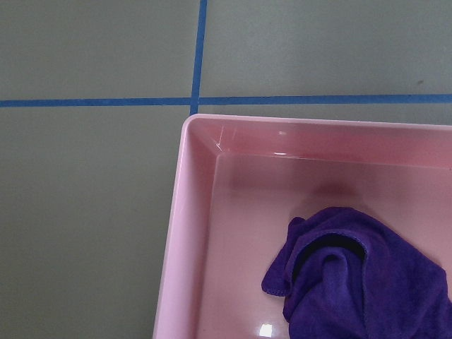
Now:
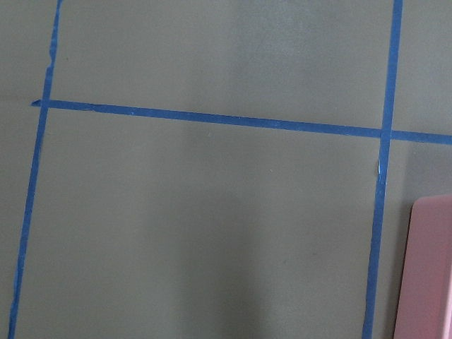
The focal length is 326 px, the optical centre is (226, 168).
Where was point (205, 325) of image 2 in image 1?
[41, 281]
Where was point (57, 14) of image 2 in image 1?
out of view
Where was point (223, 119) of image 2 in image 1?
[66, 103]
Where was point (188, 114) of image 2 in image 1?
[41, 101]
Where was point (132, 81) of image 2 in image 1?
[1, 80]
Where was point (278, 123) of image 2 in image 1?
[109, 101]
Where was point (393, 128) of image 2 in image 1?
[199, 96]
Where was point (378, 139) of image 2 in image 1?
[188, 106]
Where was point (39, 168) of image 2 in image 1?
out of view
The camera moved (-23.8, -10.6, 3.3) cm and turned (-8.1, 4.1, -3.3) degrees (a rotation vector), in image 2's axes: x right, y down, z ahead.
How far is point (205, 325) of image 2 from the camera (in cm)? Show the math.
Same point in image 1: (41, 281)
Lens distortion: small
Without the rotation = (41, 281) rotated by (8.1, -4.1, 3.3) degrees = (11, 224)
Disparity in x = 11 - 205 = -194 px
Pixels from centre = 11 - 226 = -215 px
Depth = (focal length · move right - pixels from centre · move ahead) / disparity = (326 · (-23.8) - (-215) · 3.3) / (-194) = (-7758.8 - (-709.5)) / (-194) = -7049.3 / (-194) = 36.3 cm
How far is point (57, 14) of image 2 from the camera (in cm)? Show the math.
Same point in image 1: out of view, so can't triangulate
Depth by eye ≈ 40.7 cm
